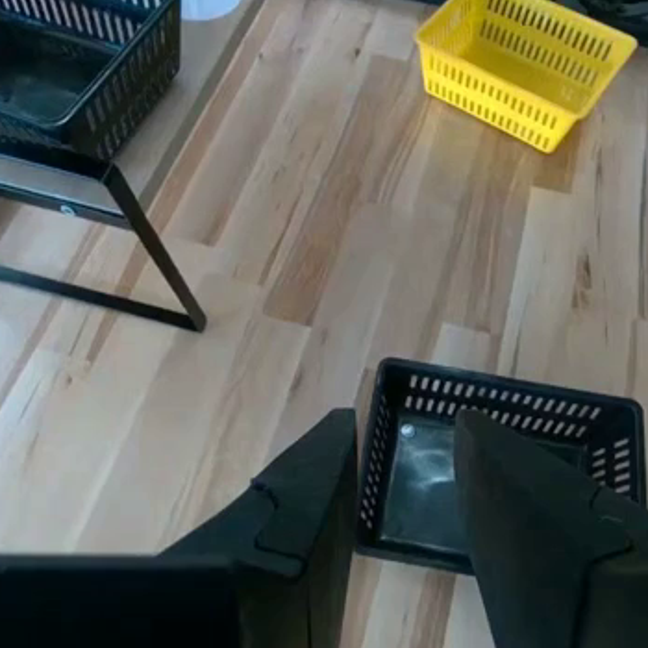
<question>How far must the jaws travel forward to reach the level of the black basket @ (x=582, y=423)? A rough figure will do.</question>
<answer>~23cm</answer>
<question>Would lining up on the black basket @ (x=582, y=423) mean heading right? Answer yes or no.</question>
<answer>yes</answer>
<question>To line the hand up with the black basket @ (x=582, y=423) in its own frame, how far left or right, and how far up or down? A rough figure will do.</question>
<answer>right by 12cm and down by 12cm</answer>
